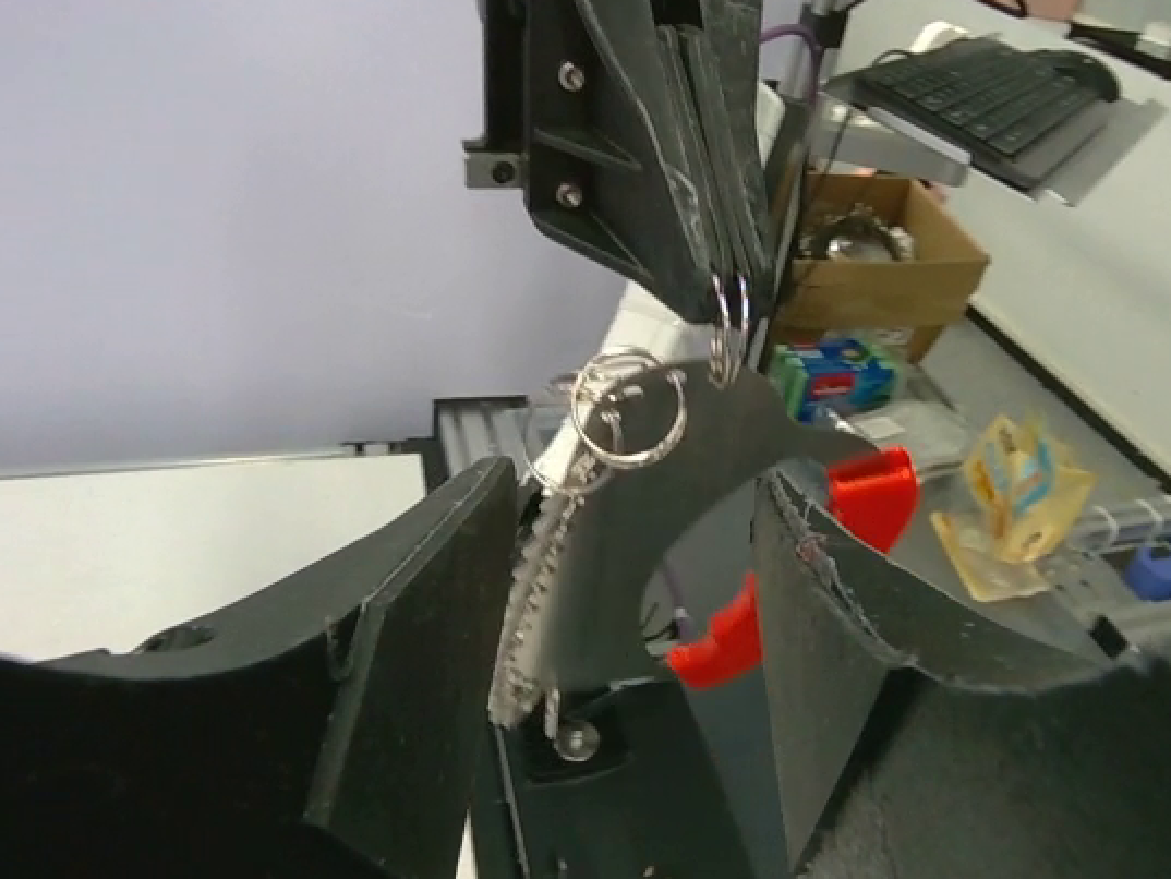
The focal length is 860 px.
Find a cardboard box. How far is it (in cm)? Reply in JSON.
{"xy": [916, 295], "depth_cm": 98.6}
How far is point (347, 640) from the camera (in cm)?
7.5
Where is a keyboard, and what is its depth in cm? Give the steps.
Location: (1019, 110)
Edge pixels: (912, 55), (1089, 139)
Apparent span = sqrt((1089 - 912)^2 + (139 - 55)^2) = 196 px
True span ≈ 15.5 cm
Depth = focal length * true span / apparent span = 860 * 15.5 / 196 = 68.0 cm
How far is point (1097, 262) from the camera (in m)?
2.665
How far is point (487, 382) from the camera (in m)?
0.850
